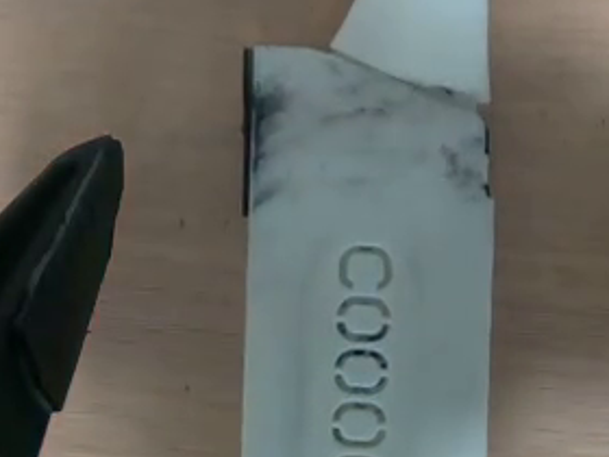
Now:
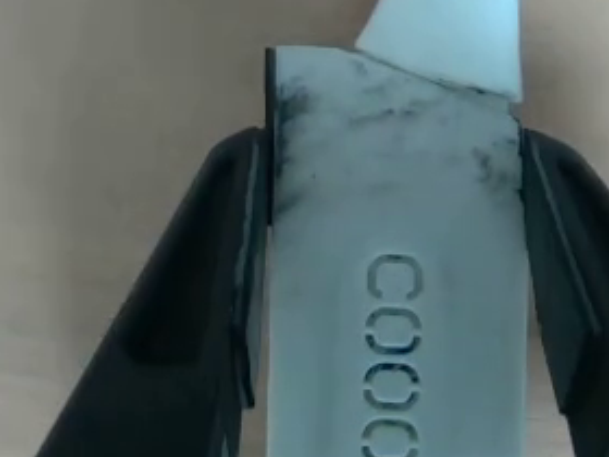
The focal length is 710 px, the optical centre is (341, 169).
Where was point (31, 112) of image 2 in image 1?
[44, 105]
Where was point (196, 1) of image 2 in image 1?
out of view
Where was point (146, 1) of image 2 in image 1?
out of view
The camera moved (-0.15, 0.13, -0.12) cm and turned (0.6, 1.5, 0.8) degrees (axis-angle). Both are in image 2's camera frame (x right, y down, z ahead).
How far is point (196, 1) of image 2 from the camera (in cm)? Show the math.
In image 1: out of view, so can't triangulate
Depth by eye ≈ 16.8 cm
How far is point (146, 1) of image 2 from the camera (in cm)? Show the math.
In image 1: out of view, so can't triangulate
Depth by eye ≈ 16.7 cm
